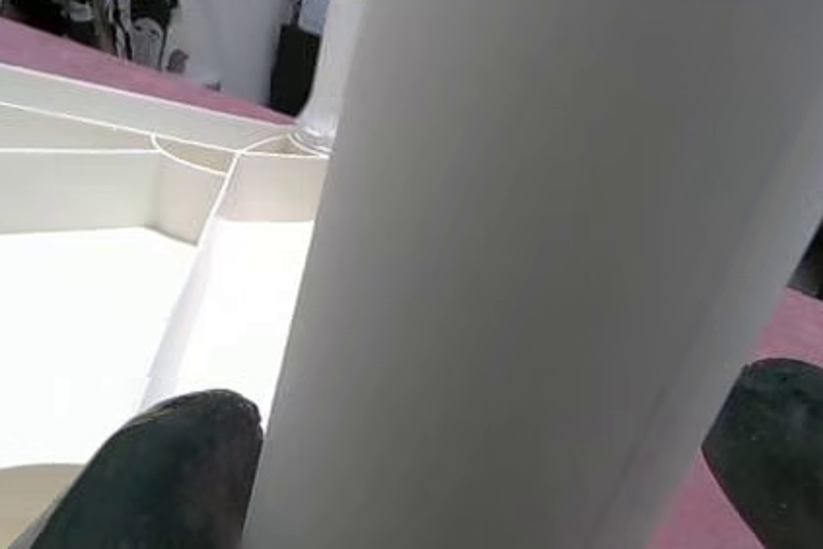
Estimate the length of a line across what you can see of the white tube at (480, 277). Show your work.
Physical size ≈ 3.5 cm
Edge pixels: (325, 195), (718, 404)
Size in pixels = √((718 - 325)² + (404 - 195)²) = 445 px
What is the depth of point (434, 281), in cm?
5.7
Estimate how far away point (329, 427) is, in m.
0.064
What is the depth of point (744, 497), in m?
0.089
